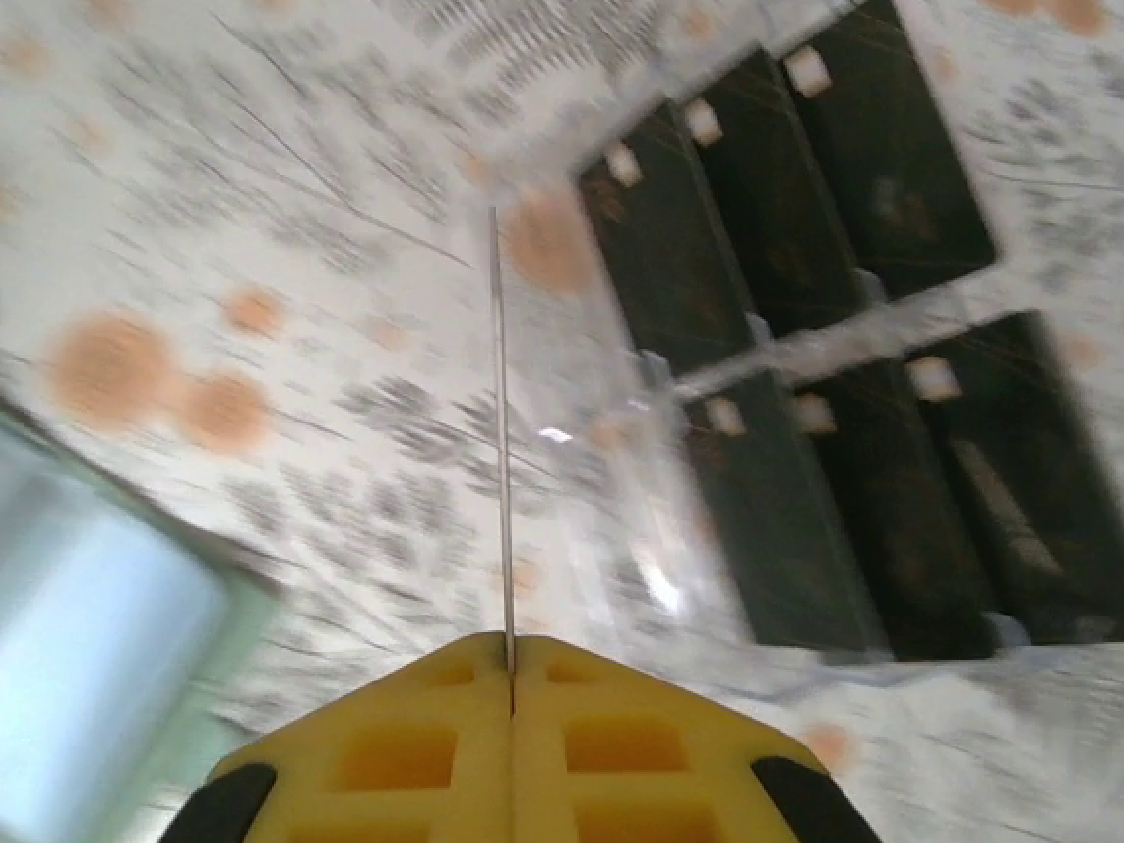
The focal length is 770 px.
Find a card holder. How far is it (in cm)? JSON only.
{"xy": [874, 125], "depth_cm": 21.9}
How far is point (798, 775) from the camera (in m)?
0.061
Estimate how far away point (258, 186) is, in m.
0.289
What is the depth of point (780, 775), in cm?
6.1
